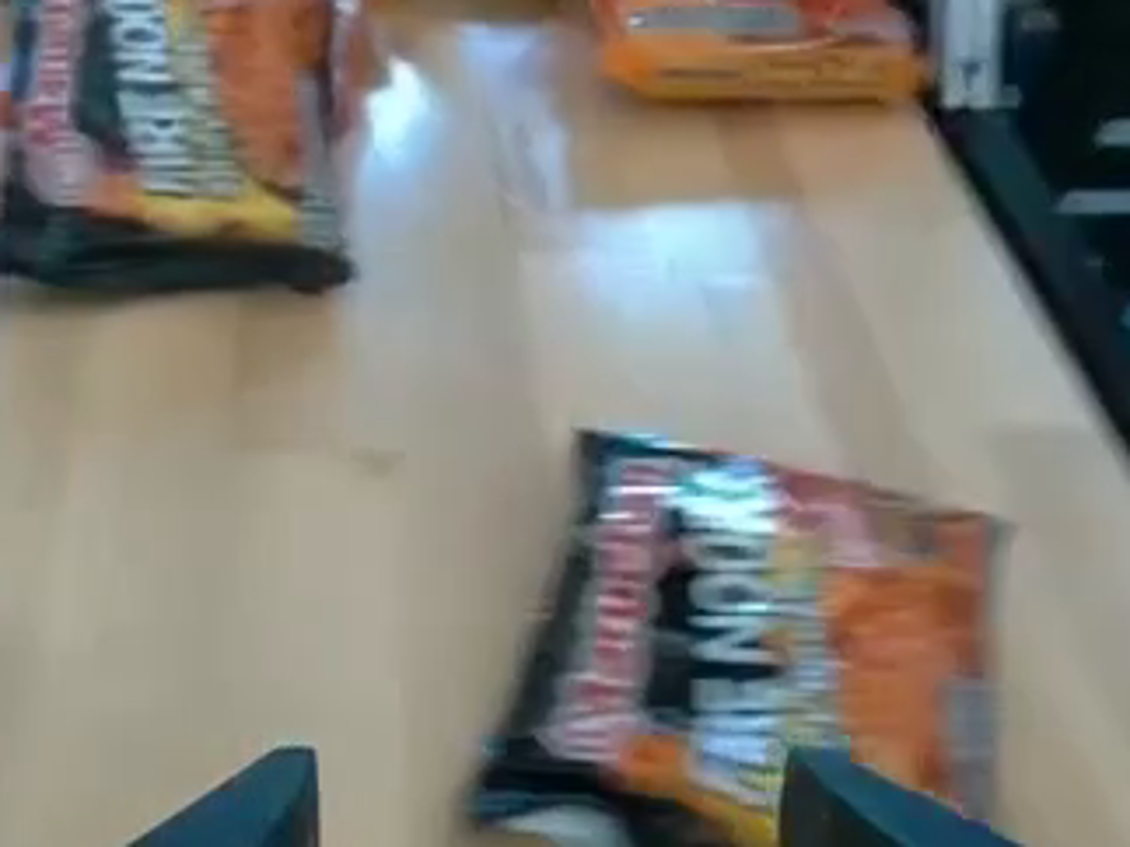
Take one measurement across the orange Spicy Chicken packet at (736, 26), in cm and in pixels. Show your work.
Real span ≈ 13.1 cm
Opposite edges: (596, 26), (911, 26)
Span in pixels = 911 - 596 = 315 px
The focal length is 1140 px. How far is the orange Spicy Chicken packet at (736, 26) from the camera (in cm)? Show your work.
Distance from the camera = focal length · real span / span in pixels = 1140 · 13.1 / 315 = 47.4 cm
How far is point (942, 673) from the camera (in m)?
0.256
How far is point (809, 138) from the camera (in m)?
0.459
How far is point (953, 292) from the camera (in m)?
0.402
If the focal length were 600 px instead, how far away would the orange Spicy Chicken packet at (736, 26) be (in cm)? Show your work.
Distance from the camera = focal length · real span / span in pixels = 600 · 13.1 / 315 = 25.0 cm
